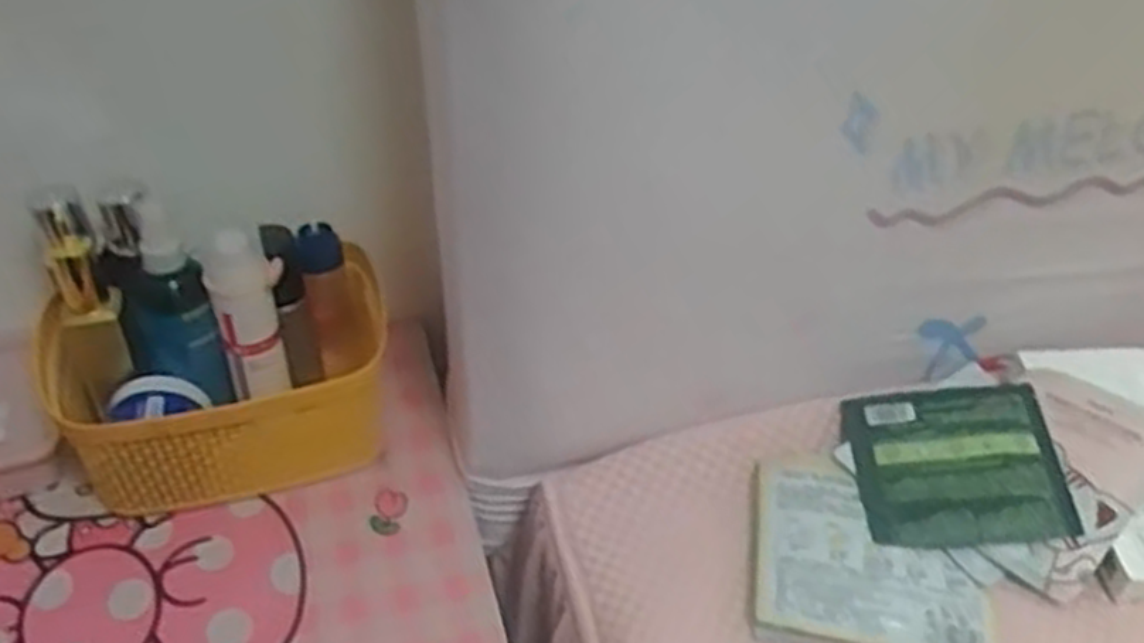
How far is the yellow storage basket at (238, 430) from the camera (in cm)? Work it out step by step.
Opposite edges: (42, 403), (386, 341)
True size ≈ 24.5 cm
Size in the image = √((386 − 42)² + (403 − 341)²) = 350 px
Focal length ≈ 1120 px
Depth = focal length × true size ÷ size in the image = 1120 × 24.5 ÷ 350 = 78.4 cm
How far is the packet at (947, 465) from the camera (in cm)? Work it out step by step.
Opposite edges: (854, 473), (1064, 473)
True size ≈ 13.8 cm
Size in the image = 1064 − 854 = 210 px
Depth = focal length × true size ÷ size in the image = 1120 × 13.8 ÷ 210 = 73.6 cm
